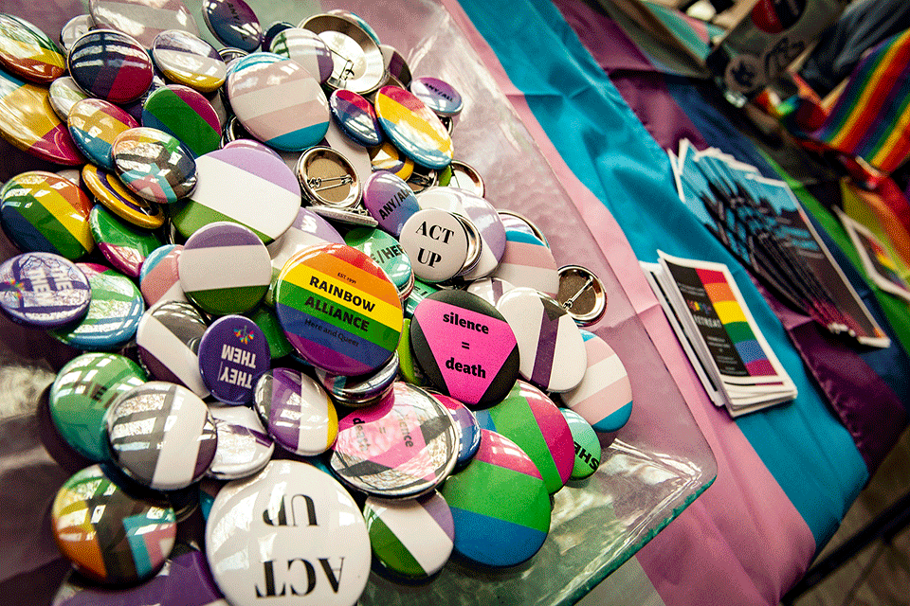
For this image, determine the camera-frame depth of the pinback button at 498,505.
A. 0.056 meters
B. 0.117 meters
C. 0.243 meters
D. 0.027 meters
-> C
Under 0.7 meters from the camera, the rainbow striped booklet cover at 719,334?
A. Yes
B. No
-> A
